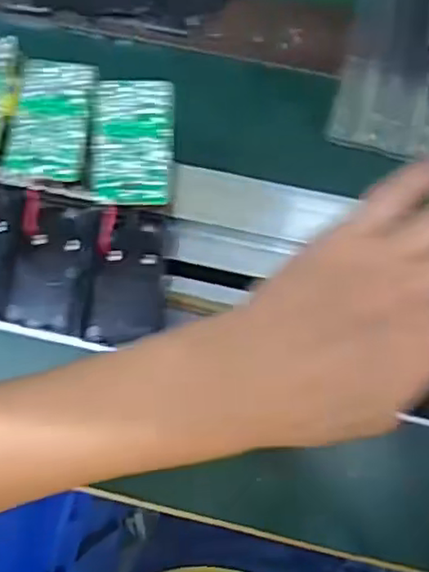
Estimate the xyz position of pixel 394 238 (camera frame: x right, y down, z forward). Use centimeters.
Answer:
(7.8, -2.0, 28.2)

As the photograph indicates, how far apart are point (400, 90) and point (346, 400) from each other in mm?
224

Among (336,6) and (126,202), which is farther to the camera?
(336,6)

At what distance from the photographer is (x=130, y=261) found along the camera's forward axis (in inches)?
14.09

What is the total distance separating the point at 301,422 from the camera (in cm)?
28.4

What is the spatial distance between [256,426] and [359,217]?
0.341 feet

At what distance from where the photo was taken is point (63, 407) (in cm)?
29.5

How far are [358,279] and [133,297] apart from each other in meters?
0.14

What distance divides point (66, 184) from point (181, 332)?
0.357 feet

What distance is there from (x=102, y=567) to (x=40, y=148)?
657mm

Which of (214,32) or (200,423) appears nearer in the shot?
(200,423)

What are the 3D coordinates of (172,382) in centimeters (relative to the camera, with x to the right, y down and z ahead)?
(-1.9, 4.3, 28.7)

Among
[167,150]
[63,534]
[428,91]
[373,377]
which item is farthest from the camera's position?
[63,534]

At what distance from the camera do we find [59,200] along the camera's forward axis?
1.127ft

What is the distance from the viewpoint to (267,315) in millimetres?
284

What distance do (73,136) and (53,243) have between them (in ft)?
0.20

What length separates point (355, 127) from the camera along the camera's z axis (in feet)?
1.35

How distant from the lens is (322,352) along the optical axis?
280 mm

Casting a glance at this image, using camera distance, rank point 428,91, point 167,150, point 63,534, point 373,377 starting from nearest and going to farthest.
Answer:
point 373,377
point 167,150
point 428,91
point 63,534

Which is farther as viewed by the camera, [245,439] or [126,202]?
[126,202]

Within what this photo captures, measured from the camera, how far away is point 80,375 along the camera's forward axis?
30.1 cm

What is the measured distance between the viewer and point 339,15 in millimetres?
430

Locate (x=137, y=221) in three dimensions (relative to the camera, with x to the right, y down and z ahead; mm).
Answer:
(-41, -34, 350)
